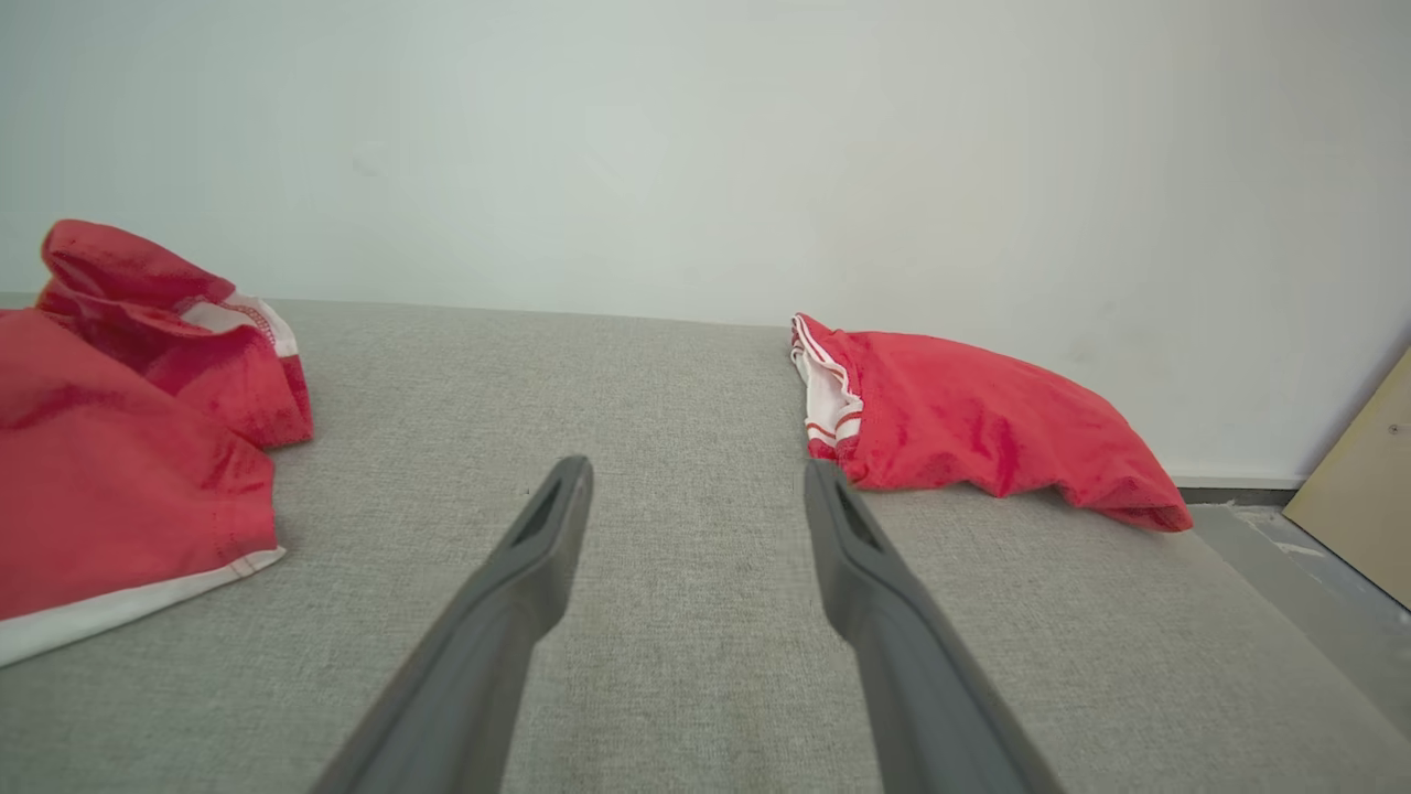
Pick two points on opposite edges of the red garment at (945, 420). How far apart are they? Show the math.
Actual size ≈ 19.4 cm
Edges: (808, 396), (1154, 457)
Size in pixels = sqrt((1154 - 808)^2 + (457 - 396)^2) = 351 px
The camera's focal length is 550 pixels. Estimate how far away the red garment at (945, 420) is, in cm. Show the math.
Depth = focal length * actual size / size in pixels = 550 * 19.4 / 351 = 30.4 cm
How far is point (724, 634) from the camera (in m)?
0.200
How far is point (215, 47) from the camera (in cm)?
48.9
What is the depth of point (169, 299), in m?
0.237
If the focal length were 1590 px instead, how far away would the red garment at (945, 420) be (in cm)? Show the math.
Depth = focal length * actual size / size in pixels = 1590 * 19.4 / 351 = 87.9 cm
